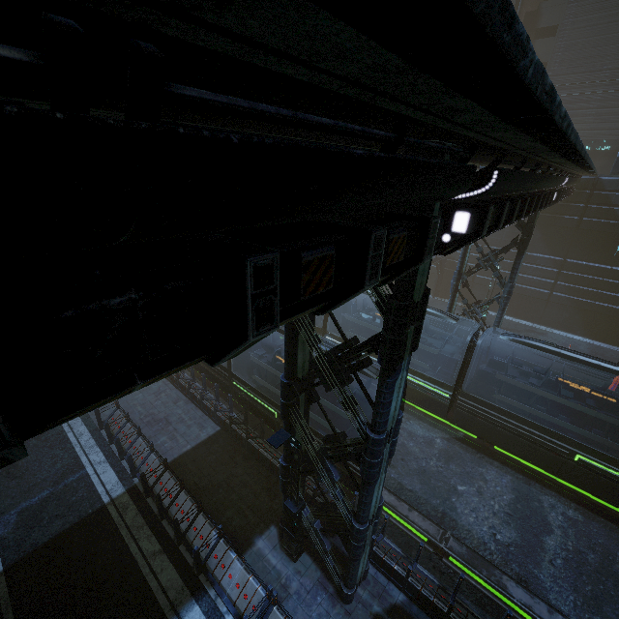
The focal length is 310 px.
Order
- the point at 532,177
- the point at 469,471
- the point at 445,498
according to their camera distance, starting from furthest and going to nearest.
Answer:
the point at 469,471 > the point at 445,498 > the point at 532,177

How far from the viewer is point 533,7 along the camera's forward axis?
38719mm

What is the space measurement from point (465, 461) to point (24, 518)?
1816cm

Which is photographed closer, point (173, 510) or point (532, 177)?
point (532, 177)

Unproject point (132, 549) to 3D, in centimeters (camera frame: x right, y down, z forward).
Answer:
(-582, 789, 1016)

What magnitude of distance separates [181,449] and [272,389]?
15.7 feet

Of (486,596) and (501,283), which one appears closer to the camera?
(486,596)

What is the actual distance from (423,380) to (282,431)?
35.5 ft

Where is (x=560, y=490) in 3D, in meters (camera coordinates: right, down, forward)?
(11.32, 8.18, 13.96)

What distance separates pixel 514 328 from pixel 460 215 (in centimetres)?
2597

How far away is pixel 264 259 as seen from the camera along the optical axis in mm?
1785

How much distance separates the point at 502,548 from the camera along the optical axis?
1168 cm

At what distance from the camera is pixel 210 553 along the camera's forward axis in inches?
381

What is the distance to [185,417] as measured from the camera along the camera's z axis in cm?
1552

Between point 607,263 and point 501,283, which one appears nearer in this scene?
point 501,283

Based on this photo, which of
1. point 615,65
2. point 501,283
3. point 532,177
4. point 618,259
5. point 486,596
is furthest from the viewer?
point 615,65

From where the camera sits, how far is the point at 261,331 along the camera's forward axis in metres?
1.95

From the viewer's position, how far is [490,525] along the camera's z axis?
12.4 metres

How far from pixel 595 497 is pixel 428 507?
24.4ft

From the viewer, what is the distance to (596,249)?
2338cm

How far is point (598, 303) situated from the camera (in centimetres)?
2405

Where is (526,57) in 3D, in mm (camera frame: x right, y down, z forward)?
(832, -965, 1186)

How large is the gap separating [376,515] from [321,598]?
3.54m
